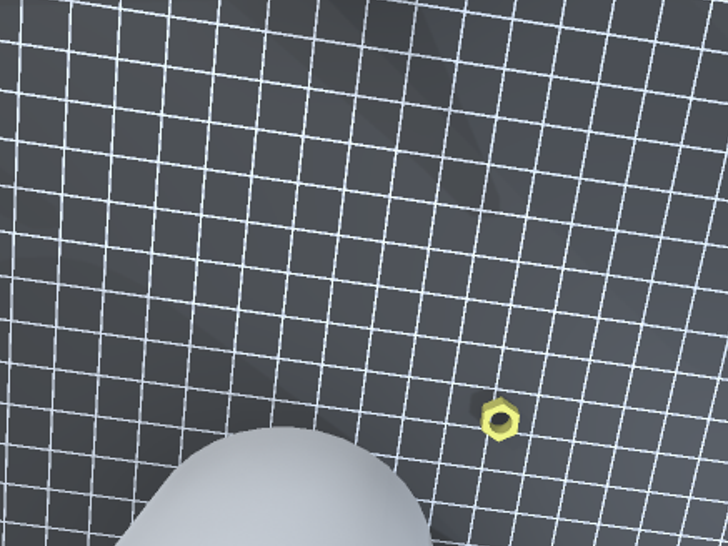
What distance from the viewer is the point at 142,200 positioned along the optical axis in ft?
0.56

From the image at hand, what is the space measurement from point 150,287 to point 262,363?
0.119 feet

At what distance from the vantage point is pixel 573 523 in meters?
0.18

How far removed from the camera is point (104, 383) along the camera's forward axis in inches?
7.15

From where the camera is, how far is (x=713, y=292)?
0.522 ft

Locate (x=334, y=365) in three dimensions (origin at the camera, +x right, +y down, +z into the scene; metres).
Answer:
(-0.008, 0.025, 0.174)

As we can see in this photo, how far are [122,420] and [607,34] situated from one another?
0.548ft

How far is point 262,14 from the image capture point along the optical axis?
157 millimetres

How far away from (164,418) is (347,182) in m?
0.09

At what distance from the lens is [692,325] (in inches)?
6.35

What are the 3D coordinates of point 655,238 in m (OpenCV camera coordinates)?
(0.078, -0.009, 0.158)

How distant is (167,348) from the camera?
178mm

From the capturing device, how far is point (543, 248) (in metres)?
0.16
